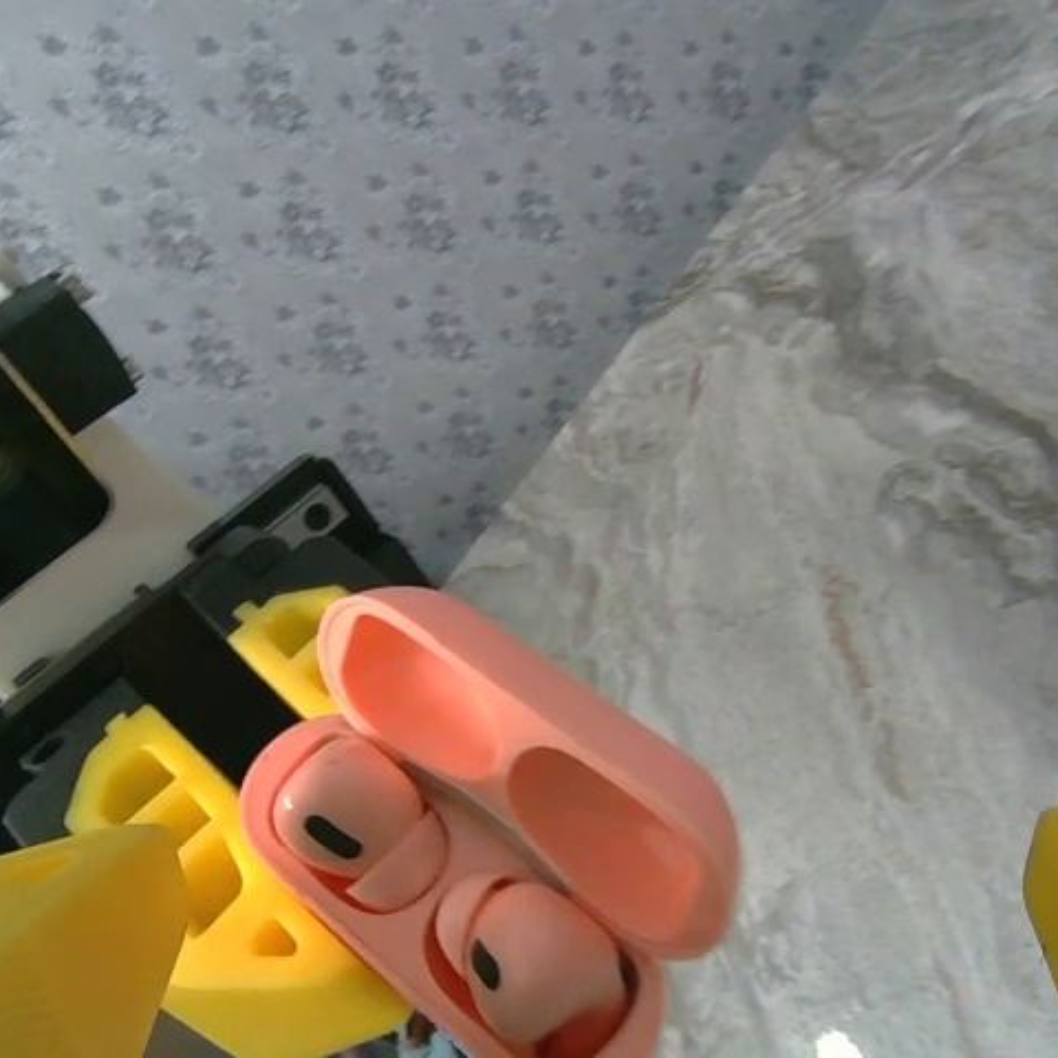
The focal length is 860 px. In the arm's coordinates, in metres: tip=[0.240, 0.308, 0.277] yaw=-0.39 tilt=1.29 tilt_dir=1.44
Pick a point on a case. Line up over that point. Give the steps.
Case: pixel (545, 787)
Spot straight below the gripper: (606, 856)
Offset right in the image ≈ -0.004 m
Offset up in the image ≈ 0.007 m
Image right, in the arm's axes = (cos(yaw), sin(yaw)) = (cos(-0.39), sin(-0.39)) = (0.925, -0.380)
Image up, in the arm's axes = (-sin(yaw), cos(yaw)) = (0.380, 0.925)
Move = offset right × image right + offset up × image up = -0.004 × (0.925, -0.380) + 0.007 × (0.380, 0.925) = (-0.001, 0.008) m
New position = tip + move = (0.240, 0.308) + (-0.001, 0.008) = (0.239, 0.316) m
Distance to move = √((-0.001)² + 0.008²) = 0.008 m
Lined up already (within 0.02 m)? 0.008 < 0.02, so yes
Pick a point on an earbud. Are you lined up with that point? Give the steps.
Earbud: pixel (351, 814)
Spot straight below the gripper: (606, 856)
Offset right in the image ≈ -0.020 m
Offset up in the image ≈ 0.005 m
Image right, in the arm's axes = (cos(yaw), sin(yaw)) = (cos(-0.39), sin(-0.39)) = (0.925, -0.380)
Image up, in the arm's axes = (-sin(yaw), cos(yaw)) = (0.380, 0.925)
Move = offset right × image right + offset up × image up = -0.020 × (0.925, -0.380) + 0.005 × (0.380, 0.925) = (-0.017, 0.012) m
New position = tip + move = (0.240, 0.308) + (-0.017, 0.012) = (0.223, 0.320) m
Distance to move = √((-0.017)² + 0.012²) = 0.021 m
Lined up (within 0.02 m)? 0.021 ≥ 0.02, so no
